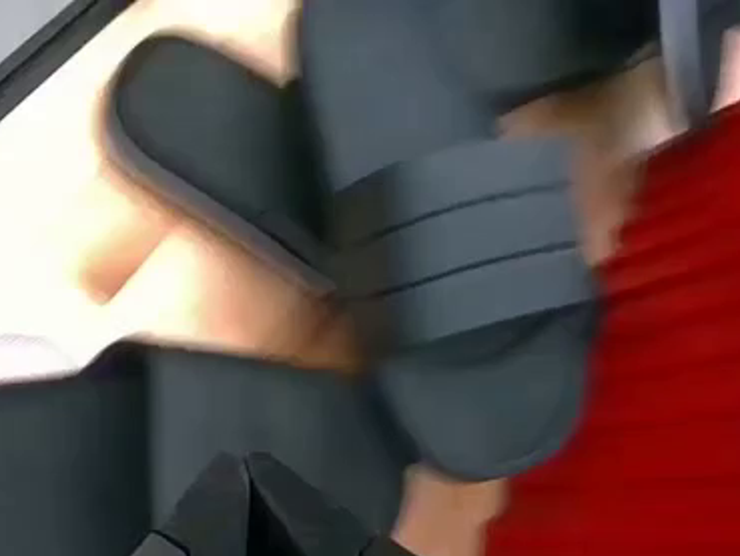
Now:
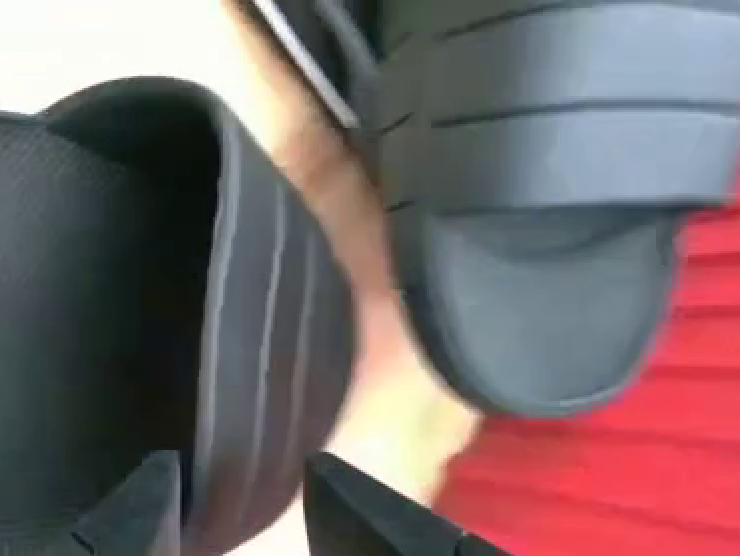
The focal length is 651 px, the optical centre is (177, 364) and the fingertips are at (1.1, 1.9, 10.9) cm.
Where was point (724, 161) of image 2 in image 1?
[576, 276]
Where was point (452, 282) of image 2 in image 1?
[403, 397]
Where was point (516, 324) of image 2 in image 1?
[464, 413]
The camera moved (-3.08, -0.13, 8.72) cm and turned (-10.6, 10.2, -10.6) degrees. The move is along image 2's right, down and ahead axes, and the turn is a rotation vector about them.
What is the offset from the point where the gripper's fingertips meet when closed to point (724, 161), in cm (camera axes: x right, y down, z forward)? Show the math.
In image 1: (576, 276)
Lens distortion: small
With the camera's turn undone = (576, 276) rotated by (10.6, -10.2, 10.6) degrees = (460, 225)
Parallax in x = 460 - 724 = -264 px
Pixels from centre = 460 - 177 = 283 px
Depth = (focal length * move right - pixels from centre * move ahead) / parallax = (651 * (-3.08) - 283 * 8.72) / (-264) = (-2005.08 - 2467.76) / (-264) = -4472.84 / (-264) = 16.9 cm
Right of the camera ≈ 14.4 cm
Down from the camera ≈ -5.4 cm
From the fingertips = (right, down, depth) - fingertips = (14.4, -5.4, 16.9) - (1.1, 1.9, 10.9) = (13.3, -7.3, 6.0) cm
Between the fingers? no
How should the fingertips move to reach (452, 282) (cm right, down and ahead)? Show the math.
In image 1: (403, 397)
Lens distortion: small
With the camera's turn undone = (403, 397) rotated by (10.6, -10.2, 10.6) degrees = (282, 307)
Parallax in x = 282 - 452 = -170 px
Pixels from centre = 282 - 177 = 105 px
Depth = (focal length * move right - pixels from centre * move ahead) / parallax = (651 * (-3.08) - 105 * 8.72) / (-170) = (-2005.08 - 915.6) / (-170) = -2920.68 / (-170) = 17.2 cm
Right of the camera = (x - centre x) * depth / focal length = (452 - 177) * 17.2 / 651 = 7.3 cm
Down from the camera = (y - centre y) * depth / focal length = (282 - 364) * 17.2 / 651 = -2.2 cm
From the fingertips = (right, down, depth) - fingertips = (7.3, -2.2, 17.2) - (1.1, 1.9, 10.9) = (6.2, -4.1, 6.3) cm
Between the fingers? no
